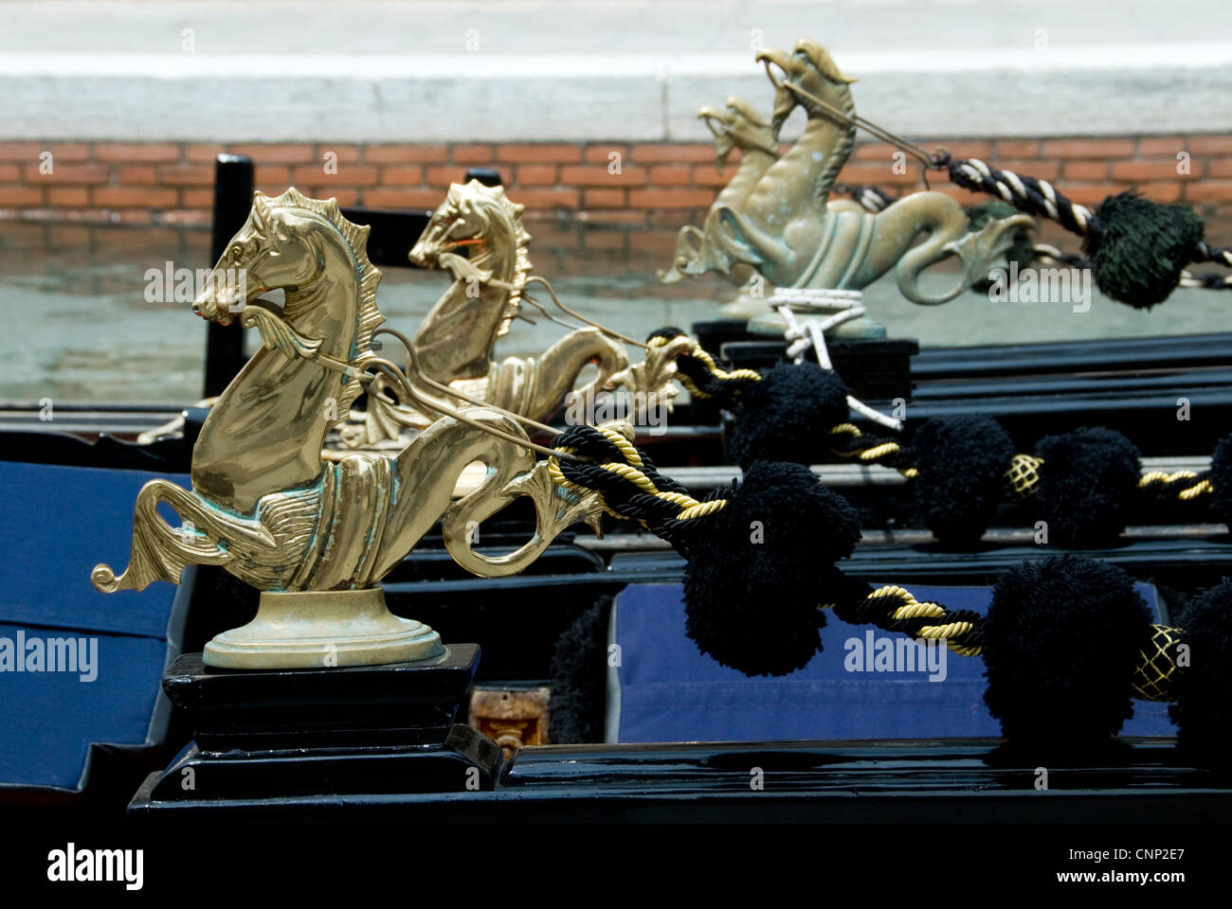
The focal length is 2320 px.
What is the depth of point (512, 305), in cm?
207.9
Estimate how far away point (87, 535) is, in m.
1.662
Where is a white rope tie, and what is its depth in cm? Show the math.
Pixel: (818, 343)
Edges: (780, 291), (896, 431)
Size in pixels = sqrt((896 - 780)^2 + (431 - 291)^2) = 182 px
True size: about 16.5 cm
Distance from the camera = focal length * true size / size in pixels = 2320 * 16.5 / 182 = 210.3 cm
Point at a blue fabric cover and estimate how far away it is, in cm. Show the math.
Pixel: (805, 692)
Edges: (617, 672), (1165, 707)
Size in pixels = sqrt((1165 - 617)^2 + (707 - 672)^2) = 549 px
True size: about 36.8 cm
Distance from the camera = focal length * true size / size in pixels = 2320 * 36.8 / 549 = 155.5 cm
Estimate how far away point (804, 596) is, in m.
1.346
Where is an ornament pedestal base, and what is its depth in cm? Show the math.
Pixel: (320, 737)
Edges: (147, 777), (491, 740)
Size in pixels = sqrt((491 - 147)^2 + (777 - 740)^2) = 346 px
True size: about 19.4 cm
Distance from the camera = focal length * true size / size in pixels = 2320 * 19.4 / 346 = 130.1 cm
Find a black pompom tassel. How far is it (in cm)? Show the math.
Pixel: (767, 569)
Edges: (732, 666), (806, 468)
Size in pixels = sqrt((806 - 732)^2 + (666 - 468)^2) = 211 px
True size: about 12.2 cm
Distance from the camera = focal length * true size / size in pixels = 2320 * 12.2 / 211 = 134.1 cm
